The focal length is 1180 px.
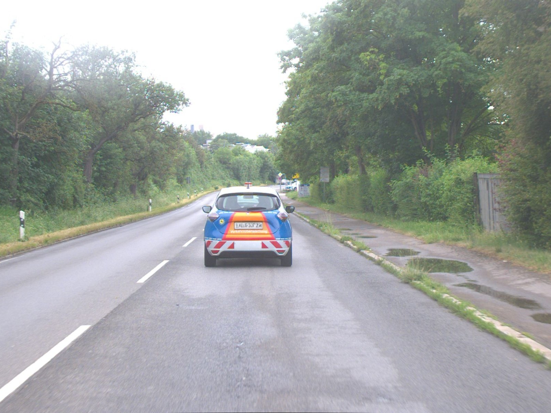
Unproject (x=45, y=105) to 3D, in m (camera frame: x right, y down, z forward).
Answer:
(-10.31, -4.50, 52.85)

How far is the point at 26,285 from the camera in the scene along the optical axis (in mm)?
20763

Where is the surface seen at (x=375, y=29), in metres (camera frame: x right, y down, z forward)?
(4.07, -7.15, 47.97)

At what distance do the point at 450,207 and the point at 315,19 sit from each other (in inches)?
1589

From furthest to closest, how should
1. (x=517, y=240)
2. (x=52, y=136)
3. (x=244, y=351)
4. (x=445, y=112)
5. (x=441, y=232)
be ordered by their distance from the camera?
(x=52, y=136), (x=445, y=112), (x=441, y=232), (x=517, y=240), (x=244, y=351)

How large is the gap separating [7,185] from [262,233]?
99.1ft

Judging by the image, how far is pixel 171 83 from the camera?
72.1 m

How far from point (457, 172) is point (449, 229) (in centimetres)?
476

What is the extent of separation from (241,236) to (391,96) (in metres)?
24.9

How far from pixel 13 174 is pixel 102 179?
2394 centimetres

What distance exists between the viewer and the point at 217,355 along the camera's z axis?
36.7 ft

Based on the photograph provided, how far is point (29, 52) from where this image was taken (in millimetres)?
56778

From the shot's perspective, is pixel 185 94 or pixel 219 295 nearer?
pixel 219 295

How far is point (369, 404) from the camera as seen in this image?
28.7 ft

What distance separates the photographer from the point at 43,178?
171 ft

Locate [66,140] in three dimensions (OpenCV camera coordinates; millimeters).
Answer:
(-8682, -2743, 48992)

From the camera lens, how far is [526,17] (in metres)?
23.5

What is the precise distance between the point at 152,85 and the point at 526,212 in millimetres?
48150

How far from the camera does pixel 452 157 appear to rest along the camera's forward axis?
48838 millimetres

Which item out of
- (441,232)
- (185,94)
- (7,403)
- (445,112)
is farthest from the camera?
(185,94)

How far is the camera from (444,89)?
47.9m

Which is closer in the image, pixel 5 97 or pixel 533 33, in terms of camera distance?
pixel 533 33

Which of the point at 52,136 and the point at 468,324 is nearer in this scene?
the point at 468,324
